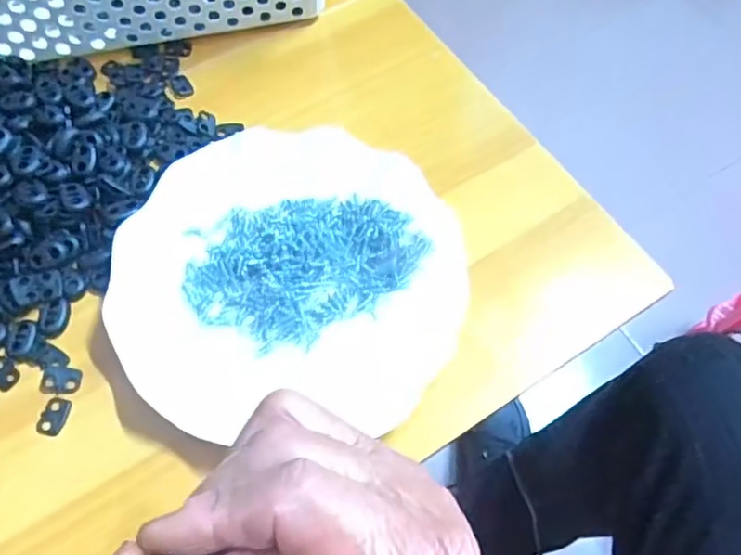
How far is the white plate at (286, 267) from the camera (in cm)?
33.4
